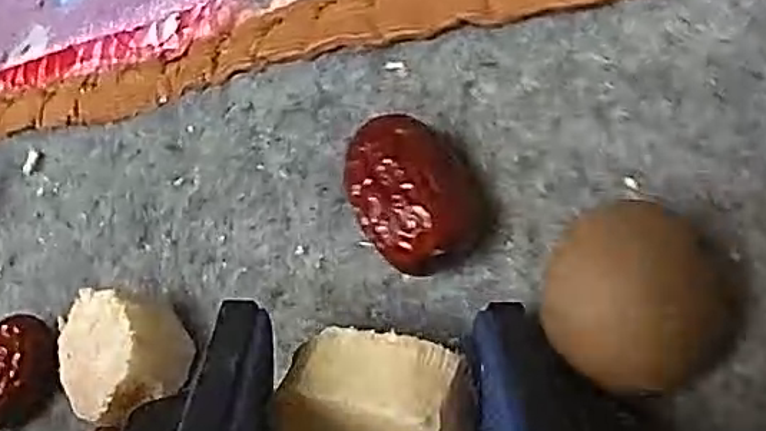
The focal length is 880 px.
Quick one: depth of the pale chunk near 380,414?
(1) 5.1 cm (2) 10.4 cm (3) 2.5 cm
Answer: 2
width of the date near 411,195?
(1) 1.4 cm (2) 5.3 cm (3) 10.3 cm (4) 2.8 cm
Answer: 4
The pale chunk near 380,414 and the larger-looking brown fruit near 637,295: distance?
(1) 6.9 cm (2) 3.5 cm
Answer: 2
